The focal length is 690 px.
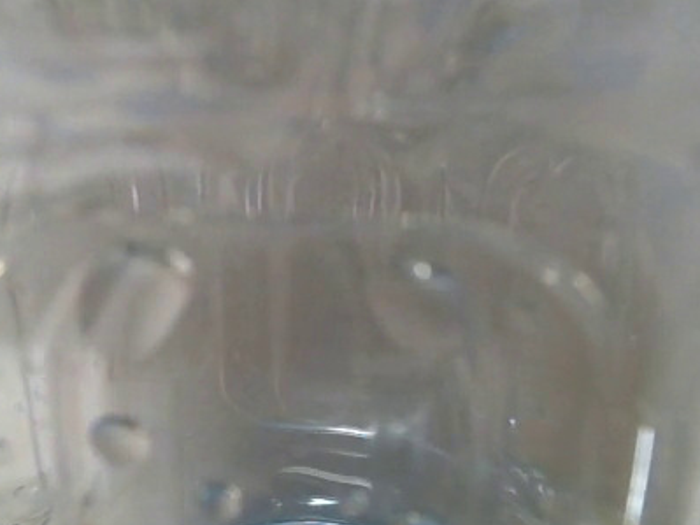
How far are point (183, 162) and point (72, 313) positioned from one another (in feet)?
0.10

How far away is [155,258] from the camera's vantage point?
0.352 ft

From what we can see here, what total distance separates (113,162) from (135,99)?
11 mm

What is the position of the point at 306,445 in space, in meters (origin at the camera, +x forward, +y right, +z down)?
(0.111, -0.007, 0.030)

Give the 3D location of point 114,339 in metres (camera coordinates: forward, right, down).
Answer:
(0.111, -0.039, 0.013)

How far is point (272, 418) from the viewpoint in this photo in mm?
111

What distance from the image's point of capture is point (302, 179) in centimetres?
10.3

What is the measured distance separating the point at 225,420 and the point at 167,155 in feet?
0.14

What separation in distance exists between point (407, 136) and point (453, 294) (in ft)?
0.08

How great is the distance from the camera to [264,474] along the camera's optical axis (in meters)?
0.11

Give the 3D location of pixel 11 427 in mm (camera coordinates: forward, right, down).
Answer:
(114, -59, 29)

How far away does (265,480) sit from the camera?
11.2cm

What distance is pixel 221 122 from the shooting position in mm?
102

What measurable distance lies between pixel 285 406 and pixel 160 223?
0.116 ft

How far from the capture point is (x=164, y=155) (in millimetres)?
104

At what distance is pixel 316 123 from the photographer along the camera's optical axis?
0.331ft

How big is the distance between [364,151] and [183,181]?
28 mm

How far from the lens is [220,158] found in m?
0.10
